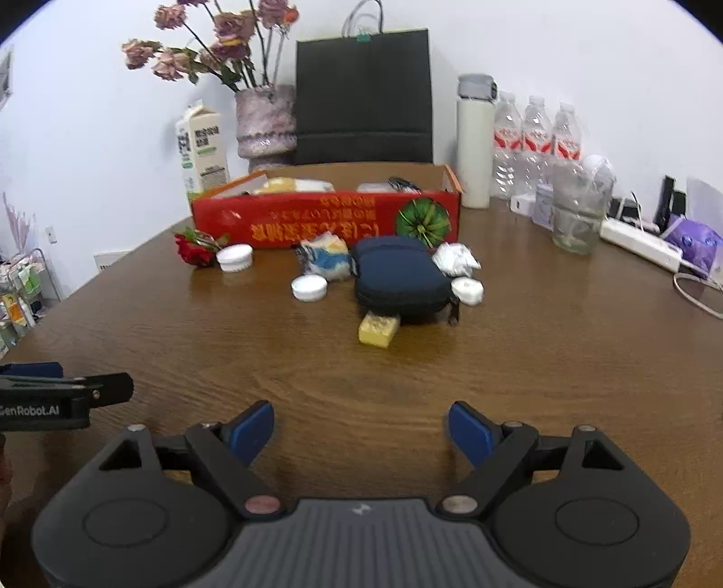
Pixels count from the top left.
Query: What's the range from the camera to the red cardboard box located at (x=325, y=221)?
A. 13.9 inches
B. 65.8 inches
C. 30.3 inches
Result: A
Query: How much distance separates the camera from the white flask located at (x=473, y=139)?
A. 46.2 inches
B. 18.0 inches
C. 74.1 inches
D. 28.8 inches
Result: B
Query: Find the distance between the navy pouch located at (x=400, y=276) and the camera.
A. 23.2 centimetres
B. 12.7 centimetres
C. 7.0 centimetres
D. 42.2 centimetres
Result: A
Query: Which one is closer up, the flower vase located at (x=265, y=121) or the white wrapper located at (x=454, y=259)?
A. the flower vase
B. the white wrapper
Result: B
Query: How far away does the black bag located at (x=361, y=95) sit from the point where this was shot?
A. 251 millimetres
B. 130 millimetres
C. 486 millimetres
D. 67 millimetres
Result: C
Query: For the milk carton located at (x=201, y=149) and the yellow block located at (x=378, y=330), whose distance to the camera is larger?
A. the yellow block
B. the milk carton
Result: B
